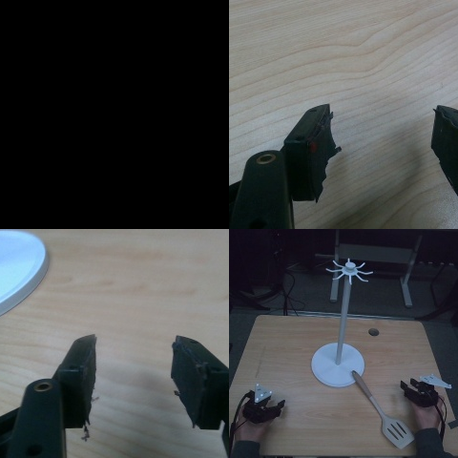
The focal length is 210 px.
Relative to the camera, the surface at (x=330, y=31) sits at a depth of 16.6 centimeters.
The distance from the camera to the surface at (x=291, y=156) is 7.3 centimeters.
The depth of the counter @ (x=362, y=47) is 15.5 centimeters.
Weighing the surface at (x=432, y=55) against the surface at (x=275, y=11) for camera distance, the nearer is the surface at (x=432, y=55).
